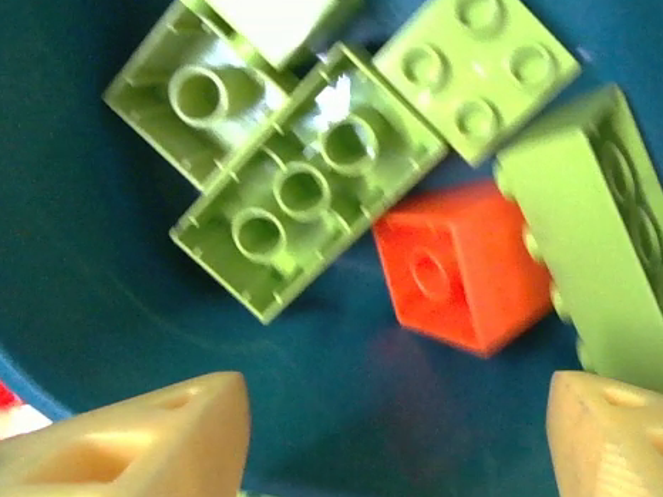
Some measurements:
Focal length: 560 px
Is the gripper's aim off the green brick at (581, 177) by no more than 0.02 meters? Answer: No.
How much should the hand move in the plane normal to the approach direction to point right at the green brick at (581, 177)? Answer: 0.035 meters right, 0.027 meters up.
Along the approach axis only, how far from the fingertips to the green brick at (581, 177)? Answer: Approximately 0.030 meters.
